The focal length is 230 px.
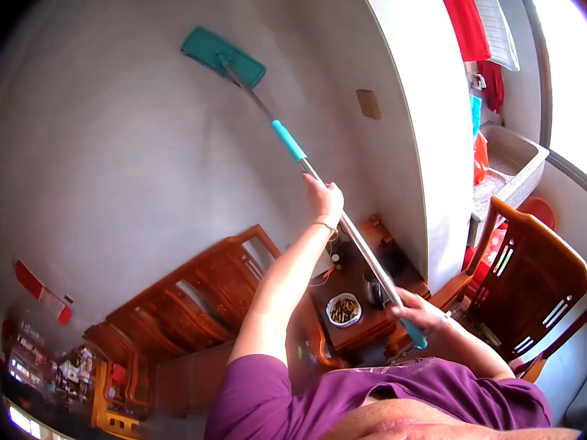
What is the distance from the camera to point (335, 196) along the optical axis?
17.67 inches

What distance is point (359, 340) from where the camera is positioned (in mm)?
932

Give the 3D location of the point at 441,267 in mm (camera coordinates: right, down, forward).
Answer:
(663, 210, 842)

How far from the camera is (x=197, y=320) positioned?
3.902 ft

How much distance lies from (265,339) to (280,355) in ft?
0.11

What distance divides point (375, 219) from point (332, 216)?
0.83 m

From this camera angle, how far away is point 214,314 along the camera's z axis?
3.966 feet

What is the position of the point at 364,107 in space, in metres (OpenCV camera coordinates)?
(0.209, -0.338, 0.595)

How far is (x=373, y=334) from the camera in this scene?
2.989 ft

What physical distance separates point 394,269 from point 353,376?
91.4cm

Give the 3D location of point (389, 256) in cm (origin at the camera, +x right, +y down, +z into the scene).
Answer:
(49.4, 18.7, 109.1)

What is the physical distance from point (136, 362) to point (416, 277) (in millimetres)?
1998

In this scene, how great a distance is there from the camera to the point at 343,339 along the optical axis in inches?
37.57

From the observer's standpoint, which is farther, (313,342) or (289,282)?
(313,342)

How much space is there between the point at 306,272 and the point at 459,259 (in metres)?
0.94

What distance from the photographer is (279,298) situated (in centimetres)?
35.2

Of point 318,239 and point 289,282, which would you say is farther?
point 318,239

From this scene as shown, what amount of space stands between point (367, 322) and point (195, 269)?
845 millimetres

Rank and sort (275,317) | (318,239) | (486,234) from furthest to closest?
(486,234)
(318,239)
(275,317)

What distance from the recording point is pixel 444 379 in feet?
0.60

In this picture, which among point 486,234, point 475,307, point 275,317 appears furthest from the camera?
point 475,307

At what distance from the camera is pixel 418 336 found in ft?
1.30

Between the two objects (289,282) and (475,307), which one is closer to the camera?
(289,282)
